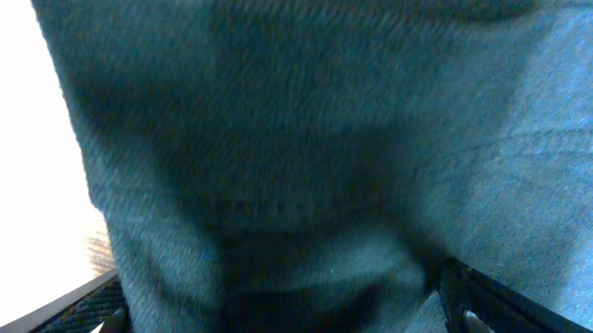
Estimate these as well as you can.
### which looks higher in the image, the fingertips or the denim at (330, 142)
the denim at (330, 142)

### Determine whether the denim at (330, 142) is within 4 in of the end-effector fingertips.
yes

